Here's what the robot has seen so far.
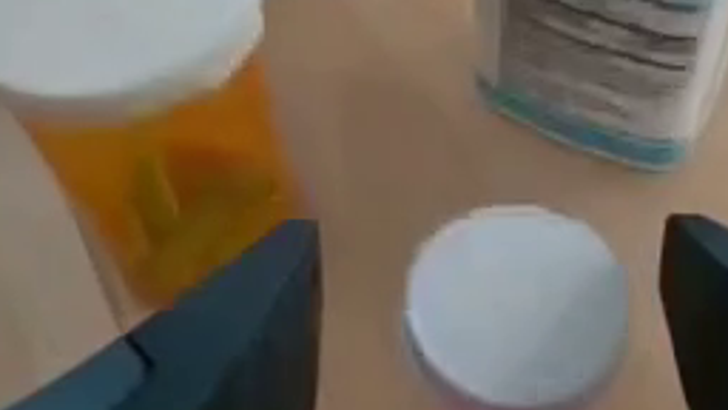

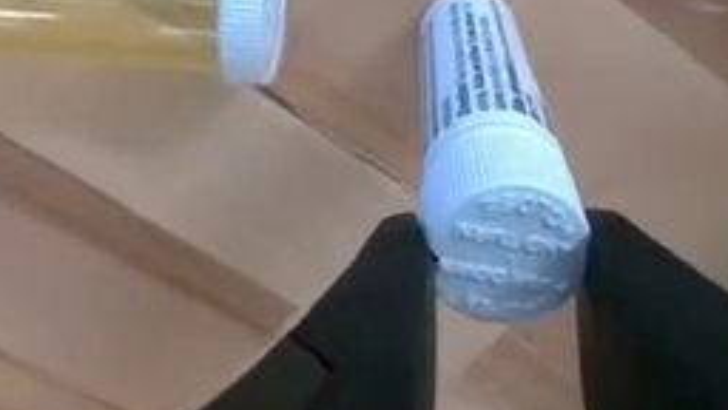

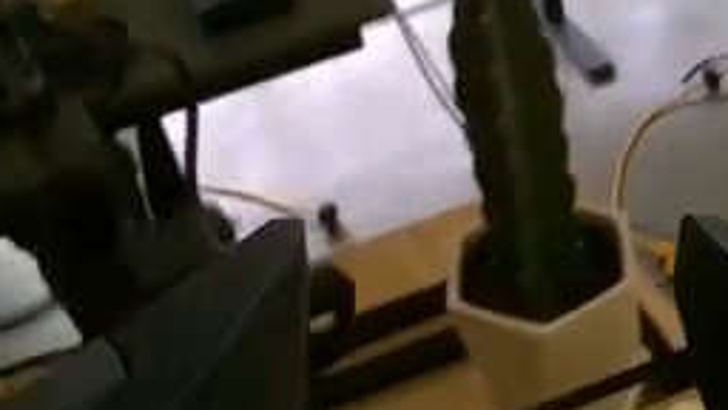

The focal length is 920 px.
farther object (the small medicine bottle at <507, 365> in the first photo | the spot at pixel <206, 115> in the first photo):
The spot at pixel <206, 115> in the first photo
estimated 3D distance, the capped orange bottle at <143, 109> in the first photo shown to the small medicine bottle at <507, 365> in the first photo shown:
62 mm
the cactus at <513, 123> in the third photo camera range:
573 mm
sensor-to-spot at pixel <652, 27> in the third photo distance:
2697 mm
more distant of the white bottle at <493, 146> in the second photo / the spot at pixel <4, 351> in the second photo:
The spot at pixel <4, 351> in the second photo
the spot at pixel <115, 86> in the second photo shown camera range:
167 mm
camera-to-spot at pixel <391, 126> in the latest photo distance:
2613 mm
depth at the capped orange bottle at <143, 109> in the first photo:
131 mm
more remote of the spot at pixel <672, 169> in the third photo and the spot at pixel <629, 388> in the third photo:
The spot at pixel <672, 169> in the third photo
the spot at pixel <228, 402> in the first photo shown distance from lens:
71 mm
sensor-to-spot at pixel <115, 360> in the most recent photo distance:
73 mm
